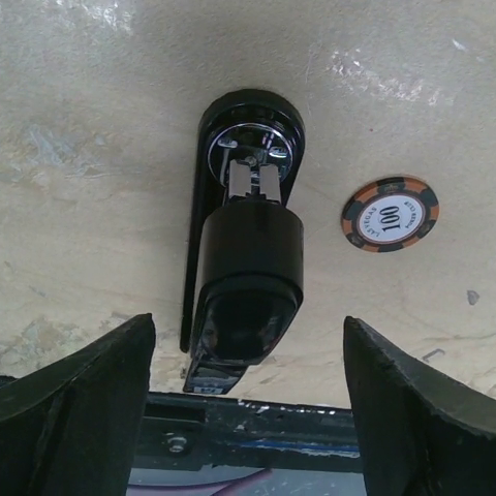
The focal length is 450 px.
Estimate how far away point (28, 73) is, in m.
0.136
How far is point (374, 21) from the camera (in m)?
0.129
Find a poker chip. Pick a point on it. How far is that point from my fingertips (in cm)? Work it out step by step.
Where the fingertips would meet: at (248, 325), depth ~ 14.8 cm
Poker chip: at (392, 209), depth ~ 18.0 cm
Ahead = object depth - fingertip depth = 18.0 - 14.8 = 3.2 cm
Right of the fingertips ~ 5.7 cm
Down from the fingertips ~ -4.2 cm
Distance = sqrt(ahead**2 + right**2 + down**2) = sqrt(3.2**2 + 5.7**2 + (-4.2)**2) = 7.8 cm
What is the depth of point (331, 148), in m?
0.161
